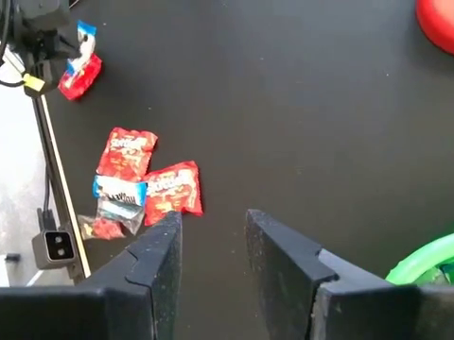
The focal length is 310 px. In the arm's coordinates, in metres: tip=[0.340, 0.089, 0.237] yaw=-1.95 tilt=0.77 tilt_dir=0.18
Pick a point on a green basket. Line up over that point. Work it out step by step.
Green basket: at (438, 258)
Going straight down, the gripper lands at: (305, 244)
Gap right in the image ≈ 0.085 m
Gap up in the image ≈ -0.013 m
Image right, in the arm's axes = (cos(yaw), sin(yaw)) = (cos(-1.95), sin(-1.95)) = (-0.370, -0.929)
Image up, in the arm's axes = (-sin(yaw), cos(yaw)) = (0.929, -0.370)
Move = gap right * image right + gap up * image up = 0.085 * (-0.370, -0.929) + (-0.013) * (0.929, -0.370) = (-0.044, -0.074) m
Goal = tip + move = (0.340, 0.089) + (-0.044, -0.074) = (0.296, 0.015) m
Length of the move = sqrt((-0.044)^2 + (-0.074)^2) = 0.086 m
Lined up already (within 0.02 m)? 0.086 >= 0.02, so no
